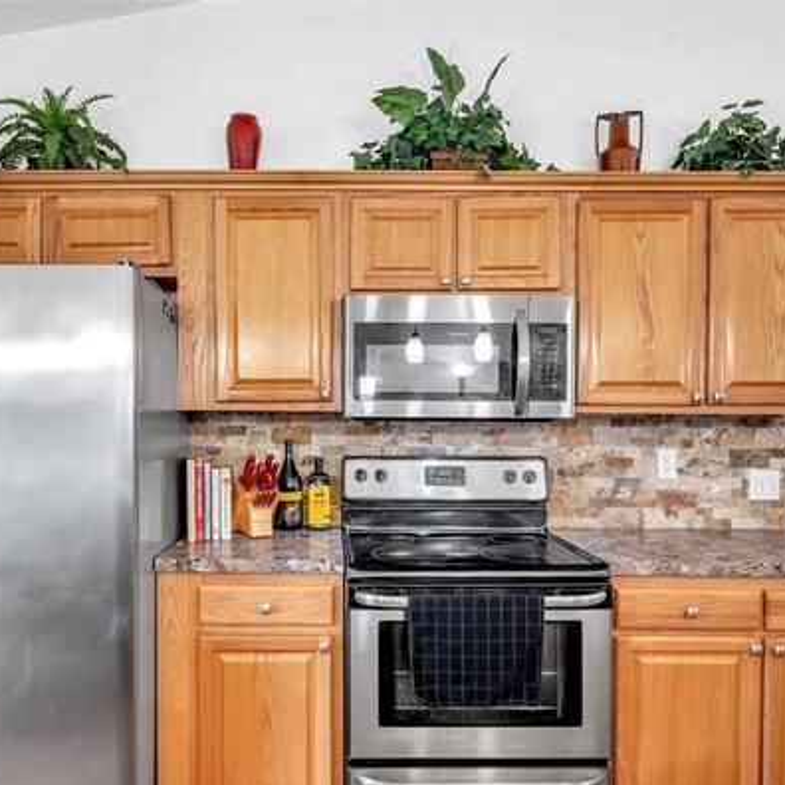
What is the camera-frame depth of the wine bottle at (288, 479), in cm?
259.8
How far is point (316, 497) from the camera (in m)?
2.619
